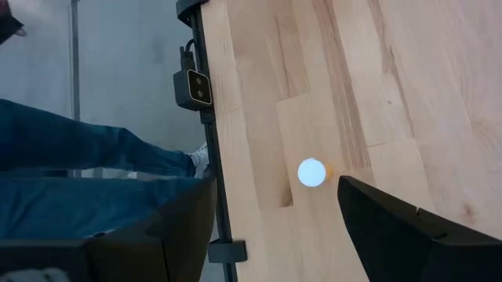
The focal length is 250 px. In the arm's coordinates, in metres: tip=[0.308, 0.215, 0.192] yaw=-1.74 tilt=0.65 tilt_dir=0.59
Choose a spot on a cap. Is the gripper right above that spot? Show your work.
Cap: at (311, 172)
Going straight down, the gripper lands at: (342, 173)
Offset right in the picture ≈ -0.020 m
Offset up in the picture ≈ 0.003 m
Picture right, in the arm's axes = (cos(yaw), sin(yaw)) = (cos(-1.74), sin(-1.74)) = (-0.168, -0.986)
Picture up, in the arm's axes = (-sin(yaw), cos(yaw)) = (0.986, -0.168)
Move = offset right * picture right + offset up * picture up = -0.020 * (-0.168, -0.986) + 0.003 * (0.986, -0.168) = (0.006, 0.019) m
New position = tip + move = (0.308, 0.215) + (0.006, 0.019) = (0.314, 0.234) m
Length of the move = sqrt(0.006^2 + 0.019^2) = 0.01992 m
Lined up (within 0.02 m)? 0.01992 < 0.02, so yes
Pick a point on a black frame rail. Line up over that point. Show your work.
Black frame rail: at (205, 124)
Going straight down, the gripper lands at: (342, 173)
Offset right in the picture ≈ -0.188 m
Offset up in the picture ≈ 0.068 m
Picture right, in the arm's axes = (cos(yaw), sin(yaw)) = (cos(-1.74), sin(-1.74)) = (-0.168, -0.986)
Picture up, in the arm's axes = (-sin(yaw), cos(yaw)) = (0.986, -0.168)
Move = offset right * picture right + offset up * picture up = -0.188 * (-0.168, -0.986) + 0.068 * (0.986, -0.168) = (0.099, 0.174) m
New position = tip + move = (0.308, 0.215) + (0.099, 0.174) = (0.407, 0.389) m
Length of the move = sqrt(0.099^2 + 0.174^2) = 0.200 m
Lined up before the move (within 0.02 m)? 0.200 >= 0.02, so no
